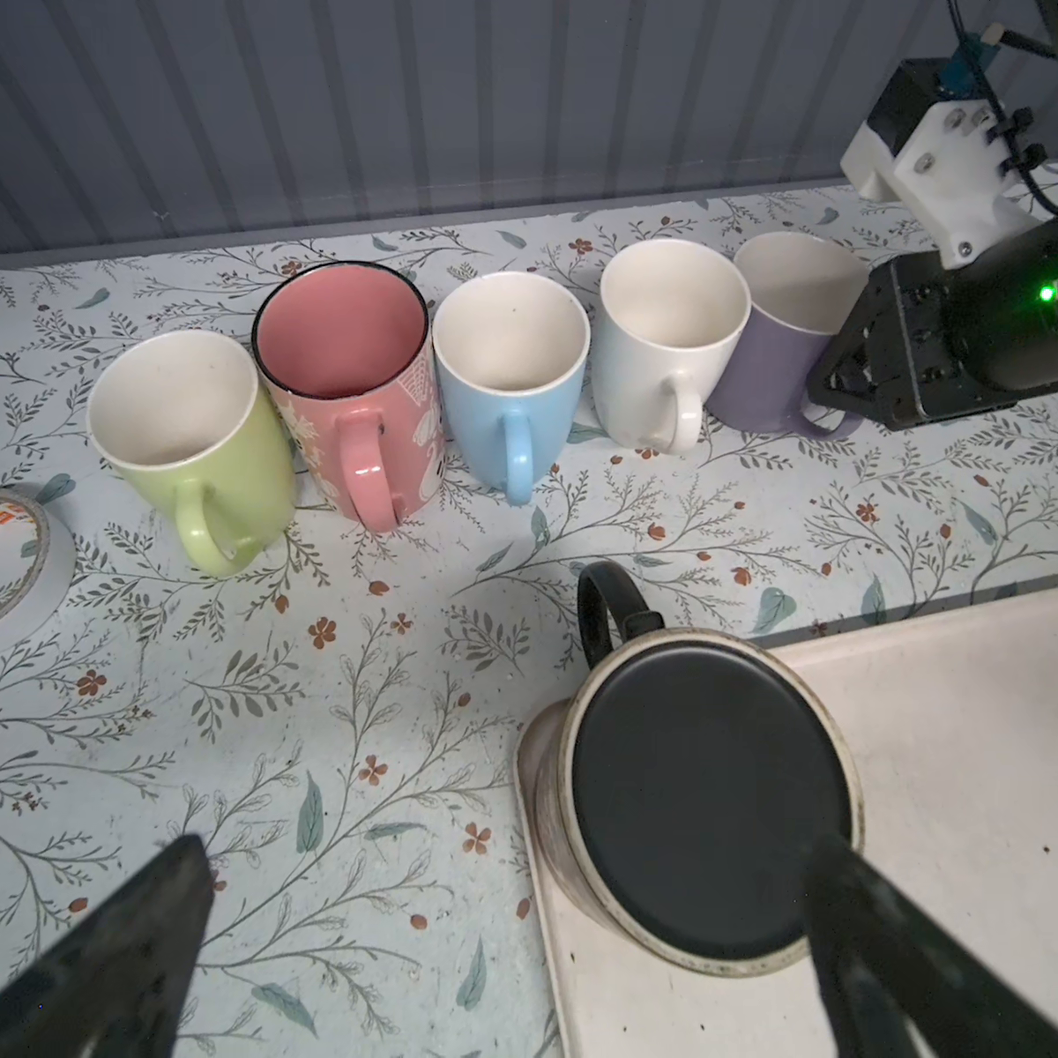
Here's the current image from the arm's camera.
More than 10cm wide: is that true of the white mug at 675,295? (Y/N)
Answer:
N
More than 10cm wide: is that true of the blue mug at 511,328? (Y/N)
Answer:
N
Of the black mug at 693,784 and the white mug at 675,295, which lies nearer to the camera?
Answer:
the black mug
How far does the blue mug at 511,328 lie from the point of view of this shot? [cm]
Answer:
~35.2cm
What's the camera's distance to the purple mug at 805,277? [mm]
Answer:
~376mm
